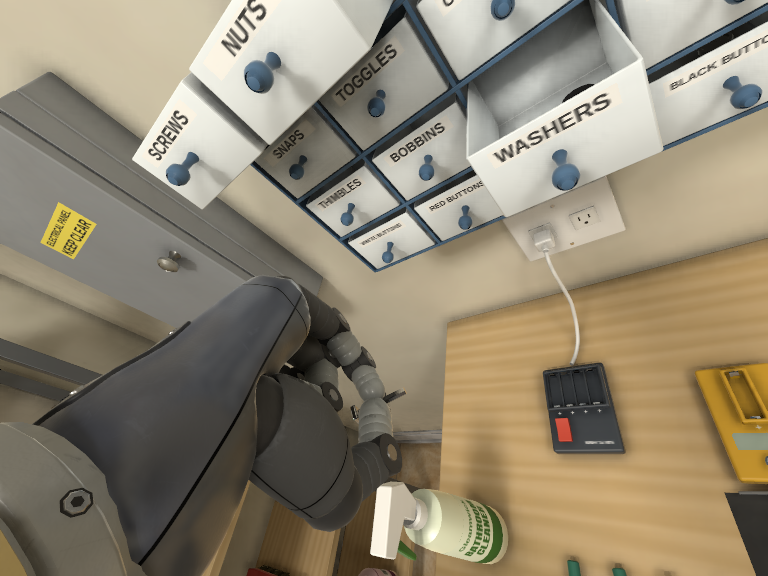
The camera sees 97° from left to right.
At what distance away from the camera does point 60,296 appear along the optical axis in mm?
1013

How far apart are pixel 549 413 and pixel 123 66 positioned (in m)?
0.771

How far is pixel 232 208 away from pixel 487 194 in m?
0.465

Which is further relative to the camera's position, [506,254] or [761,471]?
[506,254]

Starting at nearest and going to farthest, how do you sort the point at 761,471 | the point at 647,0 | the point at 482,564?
the point at 647,0 < the point at 761,471 < the point at 482,564

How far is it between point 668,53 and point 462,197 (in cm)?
17.5

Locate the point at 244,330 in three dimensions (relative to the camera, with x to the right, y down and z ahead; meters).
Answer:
(-0.040, 0.012, 0.098)

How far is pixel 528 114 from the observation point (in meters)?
0.298

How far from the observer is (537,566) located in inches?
17.79

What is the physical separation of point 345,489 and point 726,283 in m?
0.638

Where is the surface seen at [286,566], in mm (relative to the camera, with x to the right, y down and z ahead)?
(-323, 921, 1116)

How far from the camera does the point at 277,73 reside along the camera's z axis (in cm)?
19.1

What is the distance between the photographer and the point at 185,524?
0.061 m

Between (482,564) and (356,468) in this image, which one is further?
(482,564)

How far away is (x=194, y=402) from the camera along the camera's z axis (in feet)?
0.237

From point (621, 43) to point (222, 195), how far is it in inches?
22.58

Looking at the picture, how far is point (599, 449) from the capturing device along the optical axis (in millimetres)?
465

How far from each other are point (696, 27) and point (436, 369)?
90.3 cm

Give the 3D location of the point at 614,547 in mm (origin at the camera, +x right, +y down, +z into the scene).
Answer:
(283, 319, 415)

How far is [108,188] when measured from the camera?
464 millimetres

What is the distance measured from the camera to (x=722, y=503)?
14.92 inches

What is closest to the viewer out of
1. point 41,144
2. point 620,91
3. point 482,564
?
point 620,91

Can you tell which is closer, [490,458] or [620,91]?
[620,91]
